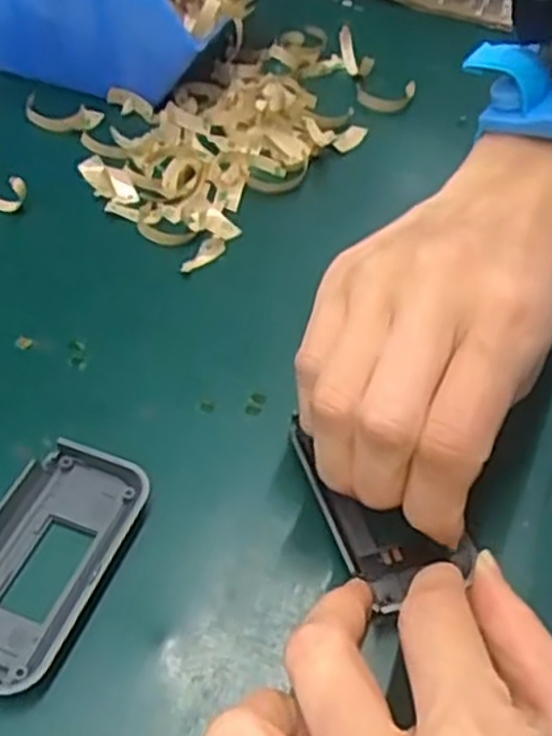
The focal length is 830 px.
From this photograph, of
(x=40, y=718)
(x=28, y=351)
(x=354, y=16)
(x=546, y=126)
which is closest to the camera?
(x=40, y=718)

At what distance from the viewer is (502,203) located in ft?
0.86

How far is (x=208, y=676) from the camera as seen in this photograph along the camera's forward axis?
22.5 cm

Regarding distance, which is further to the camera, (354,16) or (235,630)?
(354,16)

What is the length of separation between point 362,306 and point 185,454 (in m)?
0.08

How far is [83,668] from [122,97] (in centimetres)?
28.5

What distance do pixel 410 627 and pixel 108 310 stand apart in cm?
17.9

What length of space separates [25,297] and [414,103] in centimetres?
24.0

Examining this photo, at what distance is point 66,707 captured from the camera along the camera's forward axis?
21.6cm

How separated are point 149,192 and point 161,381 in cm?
10.8

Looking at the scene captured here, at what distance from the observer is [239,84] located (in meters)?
0.43

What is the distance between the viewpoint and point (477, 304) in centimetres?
21.9

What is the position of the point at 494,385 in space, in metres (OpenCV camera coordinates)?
(0.057, 0.005, 0.214)

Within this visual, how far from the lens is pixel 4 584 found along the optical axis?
23.8 cm

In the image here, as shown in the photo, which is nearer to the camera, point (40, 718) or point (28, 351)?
point (40, 718)

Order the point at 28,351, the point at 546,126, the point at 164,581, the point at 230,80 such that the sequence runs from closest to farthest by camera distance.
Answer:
the point at 164,581 → the point at 546,126 → the point at 28,351 → the point at 230,80

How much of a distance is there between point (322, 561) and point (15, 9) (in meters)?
0.31

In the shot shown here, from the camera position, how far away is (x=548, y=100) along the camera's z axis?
0.900 feet

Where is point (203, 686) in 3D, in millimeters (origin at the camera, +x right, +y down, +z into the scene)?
(-19, 85, 223)

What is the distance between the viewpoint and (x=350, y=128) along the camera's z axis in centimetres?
41.5

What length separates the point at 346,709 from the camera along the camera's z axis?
0.18 m

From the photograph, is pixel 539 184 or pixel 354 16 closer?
pixel 539 184

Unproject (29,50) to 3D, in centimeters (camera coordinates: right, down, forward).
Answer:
(-12.2, -15.8, 41.6)
